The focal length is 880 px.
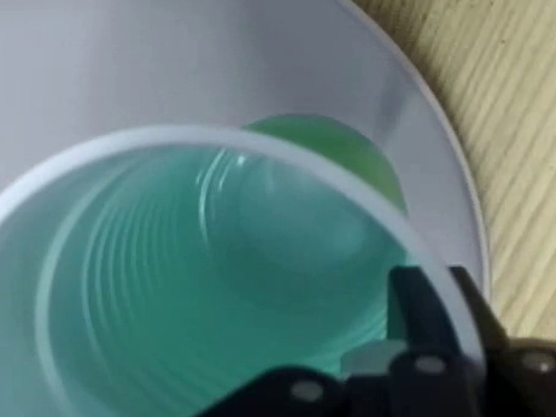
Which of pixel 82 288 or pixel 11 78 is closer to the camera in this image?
pixel 82 288

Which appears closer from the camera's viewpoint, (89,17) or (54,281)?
(54,281)

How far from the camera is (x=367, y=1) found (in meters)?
0.295

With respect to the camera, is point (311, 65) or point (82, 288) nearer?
point (82, 288)

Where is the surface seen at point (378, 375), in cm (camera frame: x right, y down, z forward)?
(1.5, 2.5, 13.4)

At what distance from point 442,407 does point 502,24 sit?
204 millimetres

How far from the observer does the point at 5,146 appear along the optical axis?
32.4 cm

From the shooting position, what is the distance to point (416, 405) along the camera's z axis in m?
0.115

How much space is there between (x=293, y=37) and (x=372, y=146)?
0.046m

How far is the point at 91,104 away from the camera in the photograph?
0.315 meters

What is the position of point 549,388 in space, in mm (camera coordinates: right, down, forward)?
(37, 25, 120)

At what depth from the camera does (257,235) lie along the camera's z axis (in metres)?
0.244

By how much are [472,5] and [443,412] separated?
20.6 cm

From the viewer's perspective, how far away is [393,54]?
0.943 feet

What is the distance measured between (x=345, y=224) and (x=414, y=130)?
64 mm

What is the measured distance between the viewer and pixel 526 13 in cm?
29.0

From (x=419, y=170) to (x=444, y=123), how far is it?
0.060 ft

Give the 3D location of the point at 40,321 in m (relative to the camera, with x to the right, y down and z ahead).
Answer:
(-0.049, 0.023, 0.179)

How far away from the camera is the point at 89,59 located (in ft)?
1.016

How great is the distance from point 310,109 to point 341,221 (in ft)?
0.229

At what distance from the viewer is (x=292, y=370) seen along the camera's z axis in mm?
123
